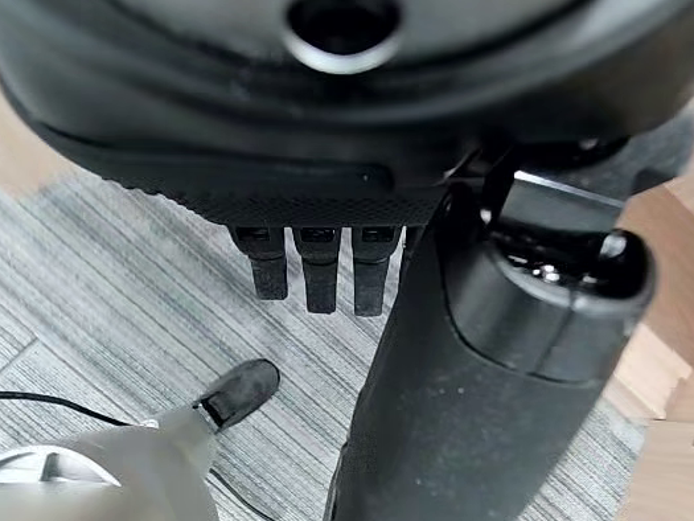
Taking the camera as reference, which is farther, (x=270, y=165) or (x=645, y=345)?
(x=645, y=345)

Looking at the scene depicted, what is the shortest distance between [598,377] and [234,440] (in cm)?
55.7

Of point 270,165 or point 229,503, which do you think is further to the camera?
point 229,503

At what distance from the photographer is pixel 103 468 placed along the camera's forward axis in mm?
178

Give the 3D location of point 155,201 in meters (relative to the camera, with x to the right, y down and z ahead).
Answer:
(-0.268, -0.081, 0.578)

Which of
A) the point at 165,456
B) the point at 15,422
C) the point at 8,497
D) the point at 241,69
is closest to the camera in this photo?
the point at 241,69

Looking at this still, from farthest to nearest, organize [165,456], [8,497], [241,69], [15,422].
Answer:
[15,422] > [165,456] > [8,497] > [241,69]

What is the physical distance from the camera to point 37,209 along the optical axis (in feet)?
1.83

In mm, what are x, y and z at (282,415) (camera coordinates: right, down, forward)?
(-90, 217, 545)

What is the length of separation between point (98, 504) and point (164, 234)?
0.47 meters

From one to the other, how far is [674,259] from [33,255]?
2.921 ft

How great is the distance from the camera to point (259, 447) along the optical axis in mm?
531

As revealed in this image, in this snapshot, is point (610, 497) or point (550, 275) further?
point (610, 497)

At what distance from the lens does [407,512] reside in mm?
71

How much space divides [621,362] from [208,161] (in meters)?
0.64

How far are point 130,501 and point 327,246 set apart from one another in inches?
5.54

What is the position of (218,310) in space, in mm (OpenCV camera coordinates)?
(-179, 70, 562)

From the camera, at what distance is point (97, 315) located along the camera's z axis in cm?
53.8

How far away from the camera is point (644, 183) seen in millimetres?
57

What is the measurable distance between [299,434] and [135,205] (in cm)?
39.2

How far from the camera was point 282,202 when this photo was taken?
82mm

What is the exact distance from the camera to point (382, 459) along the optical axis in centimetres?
7.1

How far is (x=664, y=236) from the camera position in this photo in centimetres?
58.3
